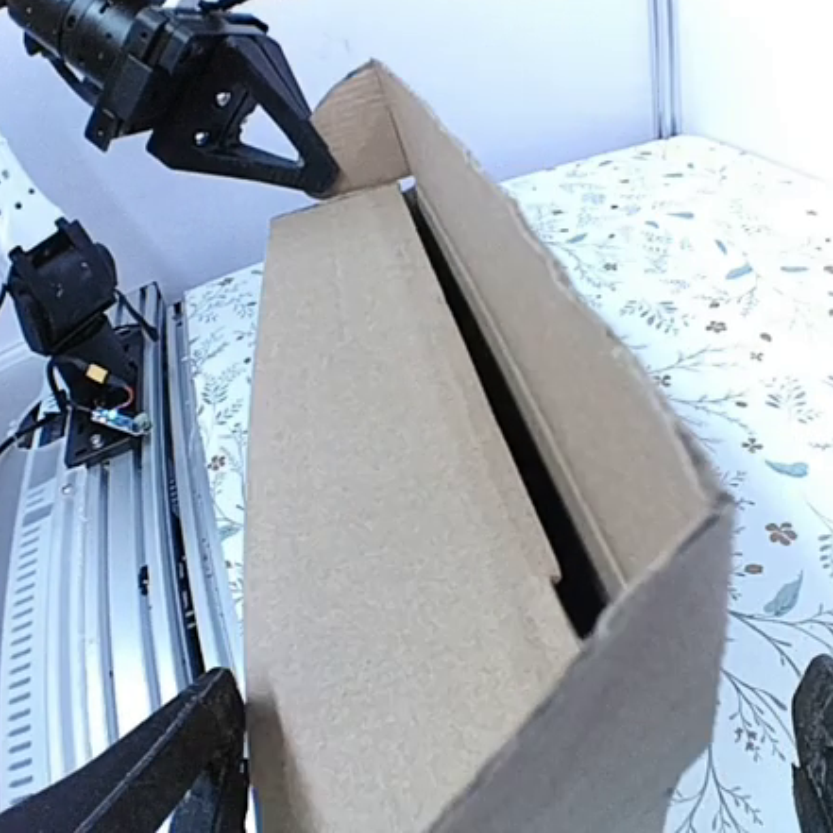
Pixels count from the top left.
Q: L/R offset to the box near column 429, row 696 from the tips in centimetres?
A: Left by 1.4 cm.
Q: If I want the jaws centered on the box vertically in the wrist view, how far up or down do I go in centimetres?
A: Up by 0.4 cm.
